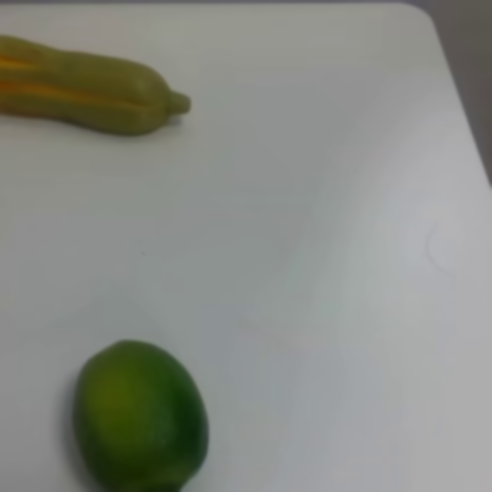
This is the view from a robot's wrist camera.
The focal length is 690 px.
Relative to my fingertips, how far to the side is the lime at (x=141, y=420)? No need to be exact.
46 mm left
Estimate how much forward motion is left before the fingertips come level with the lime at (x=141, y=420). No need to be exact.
171 mm
